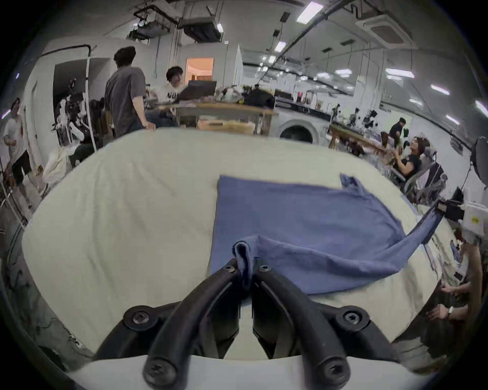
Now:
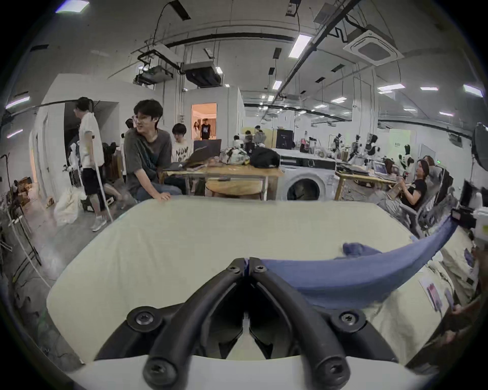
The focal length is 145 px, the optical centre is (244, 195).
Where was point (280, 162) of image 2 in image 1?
[274, 105]
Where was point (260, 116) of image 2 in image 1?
[258, 77]
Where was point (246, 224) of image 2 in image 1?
[236, 146]
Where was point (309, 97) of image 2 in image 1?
[313, 65]
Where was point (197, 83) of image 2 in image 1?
[195, 38]
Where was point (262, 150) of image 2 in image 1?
[258, 92]
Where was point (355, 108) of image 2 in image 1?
[359, 83]
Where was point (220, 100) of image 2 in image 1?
[218, 55]
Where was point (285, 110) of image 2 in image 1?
[286, 74]
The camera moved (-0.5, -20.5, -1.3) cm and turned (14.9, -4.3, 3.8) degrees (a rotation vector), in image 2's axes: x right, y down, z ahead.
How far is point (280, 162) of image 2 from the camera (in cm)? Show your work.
Same point in image 1: (274, 105)
Lens distortion: too large to triangulate
Depth by eye ≈ 122.8 cm
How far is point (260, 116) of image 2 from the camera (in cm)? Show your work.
Same point in image 1: (258, 77)
Lens distortion: too large to triangulate
Depth by eye ≈ 723.7 cm
